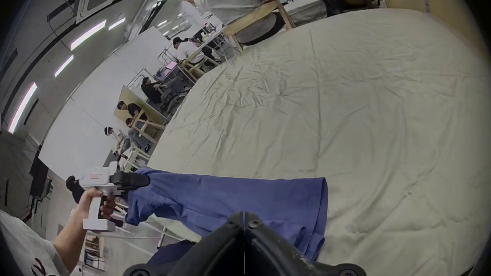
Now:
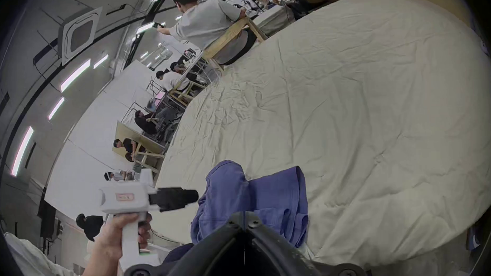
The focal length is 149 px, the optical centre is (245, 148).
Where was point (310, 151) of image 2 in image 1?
[339, 162]
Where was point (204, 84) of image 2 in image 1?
[218, 61]
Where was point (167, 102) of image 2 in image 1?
[177, 73]
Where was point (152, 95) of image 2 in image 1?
[163, 64]
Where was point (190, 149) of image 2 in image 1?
[193, 126]
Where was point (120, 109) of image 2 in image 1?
[128, 74]
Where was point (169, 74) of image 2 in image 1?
[186, 44]
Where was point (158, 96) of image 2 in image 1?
[169, 66]
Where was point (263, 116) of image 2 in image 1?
[287, 107]
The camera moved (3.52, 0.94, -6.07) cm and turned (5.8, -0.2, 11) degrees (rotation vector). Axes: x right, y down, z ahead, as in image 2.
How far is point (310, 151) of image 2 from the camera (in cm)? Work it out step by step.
Same point in image 1: (339, 162)
Lens distortion: too large to triangulate
Depth by eye ≈ 28.0 cm
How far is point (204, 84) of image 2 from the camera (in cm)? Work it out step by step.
Same point in image 1: (218, 61)
Lens distortion: too large to triangulate
Depth by eye ≈ 372.8 cm
